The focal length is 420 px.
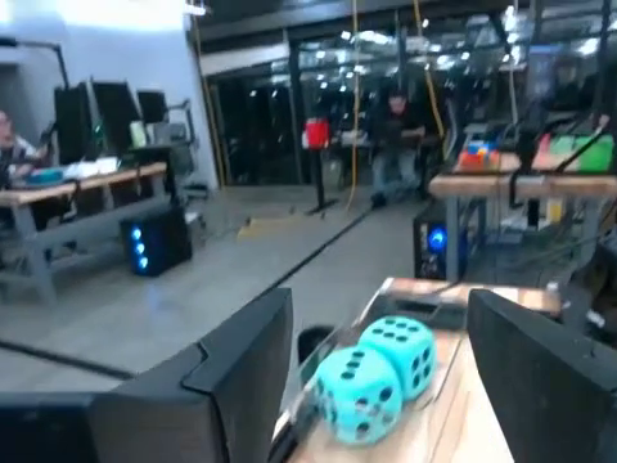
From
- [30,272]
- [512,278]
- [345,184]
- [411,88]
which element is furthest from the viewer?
[345,184]

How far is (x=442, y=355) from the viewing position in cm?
62.1

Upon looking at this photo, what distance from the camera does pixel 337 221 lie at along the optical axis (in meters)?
4.578

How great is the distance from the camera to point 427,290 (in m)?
0.833

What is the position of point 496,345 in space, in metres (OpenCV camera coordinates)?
(0.041, 0.024, 0.086)

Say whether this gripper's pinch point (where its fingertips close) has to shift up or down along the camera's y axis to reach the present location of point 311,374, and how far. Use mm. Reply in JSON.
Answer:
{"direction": "down", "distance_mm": 157}

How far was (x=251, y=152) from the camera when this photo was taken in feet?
18.633

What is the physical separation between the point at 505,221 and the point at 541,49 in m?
1.262

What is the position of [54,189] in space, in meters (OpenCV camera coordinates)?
(-1.792, -0.296, 3.117)

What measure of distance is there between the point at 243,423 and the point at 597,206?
6.308 ft

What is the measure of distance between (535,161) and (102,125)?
3.493m

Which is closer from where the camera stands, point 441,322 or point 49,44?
point 441,322

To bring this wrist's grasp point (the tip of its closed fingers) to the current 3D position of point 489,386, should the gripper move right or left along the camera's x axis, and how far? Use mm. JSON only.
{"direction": "right", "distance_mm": 20}

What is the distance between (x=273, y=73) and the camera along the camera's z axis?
205.55 inches

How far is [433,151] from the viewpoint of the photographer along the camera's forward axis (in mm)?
4375

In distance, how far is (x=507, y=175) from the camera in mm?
1737

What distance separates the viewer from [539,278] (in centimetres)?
227.3

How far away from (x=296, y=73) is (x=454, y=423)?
510.6 cm

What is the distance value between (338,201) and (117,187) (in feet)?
8.459

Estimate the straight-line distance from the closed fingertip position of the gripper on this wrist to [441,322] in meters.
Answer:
0.635

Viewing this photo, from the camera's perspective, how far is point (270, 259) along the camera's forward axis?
3.722 metres

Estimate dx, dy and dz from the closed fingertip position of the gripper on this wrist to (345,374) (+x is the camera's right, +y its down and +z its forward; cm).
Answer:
(2.2, 14.5, 36.7)

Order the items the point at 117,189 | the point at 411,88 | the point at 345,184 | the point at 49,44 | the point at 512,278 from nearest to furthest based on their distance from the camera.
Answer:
the point at 512,278 < the point at 117,189 < the point at 49,44 < the point at 411,88 < the point at 345,184

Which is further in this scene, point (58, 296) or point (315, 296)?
point (58, 296)

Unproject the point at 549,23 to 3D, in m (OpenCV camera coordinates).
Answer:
(2.308, -1.992, 3.775)

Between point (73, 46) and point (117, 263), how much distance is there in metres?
2.102

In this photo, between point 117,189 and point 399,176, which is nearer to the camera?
point 117,189
